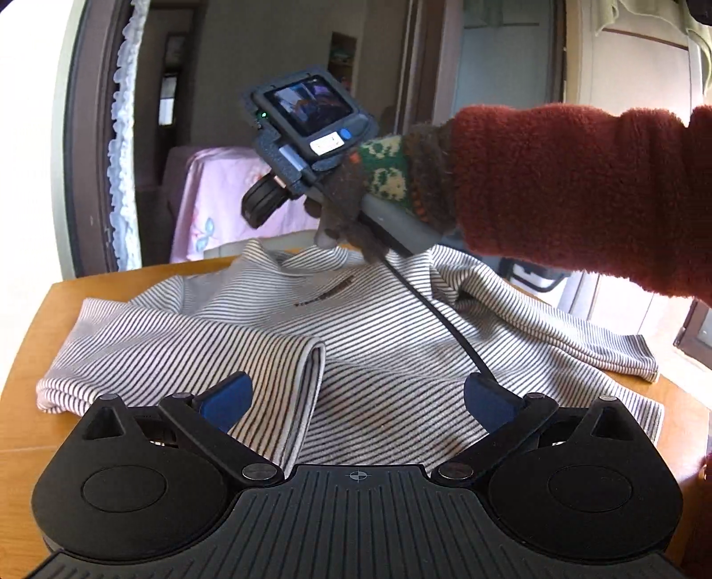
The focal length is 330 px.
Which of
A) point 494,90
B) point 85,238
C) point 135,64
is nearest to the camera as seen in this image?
point 85,238

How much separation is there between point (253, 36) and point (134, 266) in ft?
9.74

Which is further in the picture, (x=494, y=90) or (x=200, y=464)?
(x=494, y=90)

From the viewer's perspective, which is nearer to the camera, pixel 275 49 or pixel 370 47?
pixel 275 49

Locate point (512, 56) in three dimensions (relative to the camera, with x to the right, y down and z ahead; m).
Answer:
(0.737, -1.121, 1.151)

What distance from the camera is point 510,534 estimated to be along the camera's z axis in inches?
1.61

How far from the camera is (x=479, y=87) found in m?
1.33

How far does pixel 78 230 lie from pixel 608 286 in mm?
1674

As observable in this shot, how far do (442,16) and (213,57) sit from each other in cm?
274.3

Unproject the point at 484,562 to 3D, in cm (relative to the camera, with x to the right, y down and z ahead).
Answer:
(2.0, 4.1, 3.5)

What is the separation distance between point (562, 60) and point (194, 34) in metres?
3.21

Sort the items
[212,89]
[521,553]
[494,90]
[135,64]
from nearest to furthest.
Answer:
[521,553]
[135,64]
[494,90]
[212,89]

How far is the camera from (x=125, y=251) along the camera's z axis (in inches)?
26.50

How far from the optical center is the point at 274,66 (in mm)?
2657

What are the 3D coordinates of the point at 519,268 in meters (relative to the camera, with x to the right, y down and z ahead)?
(0.584, -0.089, 1.098)

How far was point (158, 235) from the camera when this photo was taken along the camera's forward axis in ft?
6.04

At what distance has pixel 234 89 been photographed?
258.0 centimetres

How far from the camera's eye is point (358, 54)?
3031 mm

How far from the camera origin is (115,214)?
24.06 inches

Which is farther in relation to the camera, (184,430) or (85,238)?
(85,238)

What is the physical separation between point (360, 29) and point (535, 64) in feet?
8.96

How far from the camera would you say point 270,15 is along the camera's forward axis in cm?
233.9

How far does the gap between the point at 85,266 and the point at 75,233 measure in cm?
6.3
